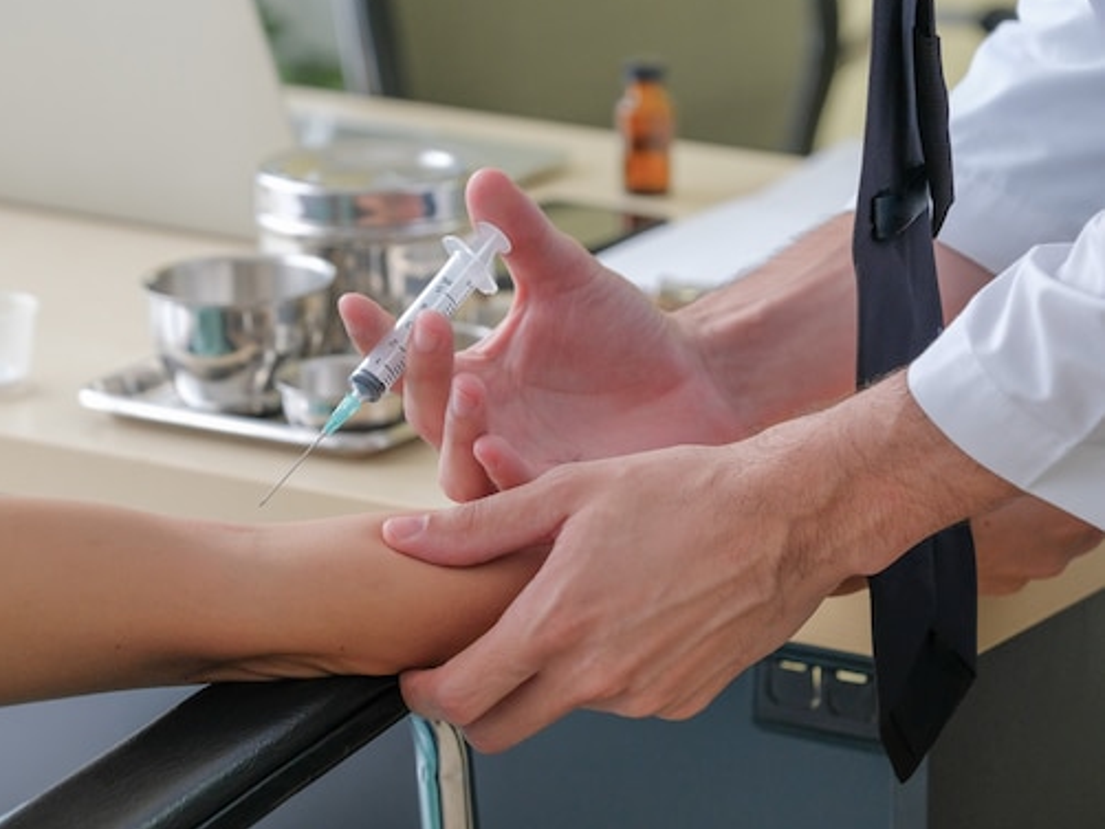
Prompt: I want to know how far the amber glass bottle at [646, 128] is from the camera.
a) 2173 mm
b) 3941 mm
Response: a

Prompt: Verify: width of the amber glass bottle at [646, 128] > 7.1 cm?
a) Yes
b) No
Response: b

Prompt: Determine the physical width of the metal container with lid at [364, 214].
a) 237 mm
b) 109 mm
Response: b

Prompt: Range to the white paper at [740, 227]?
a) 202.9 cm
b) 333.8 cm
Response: a

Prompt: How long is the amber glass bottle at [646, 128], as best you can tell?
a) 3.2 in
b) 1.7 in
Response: a

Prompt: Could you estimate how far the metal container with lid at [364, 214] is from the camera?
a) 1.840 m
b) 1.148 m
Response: a

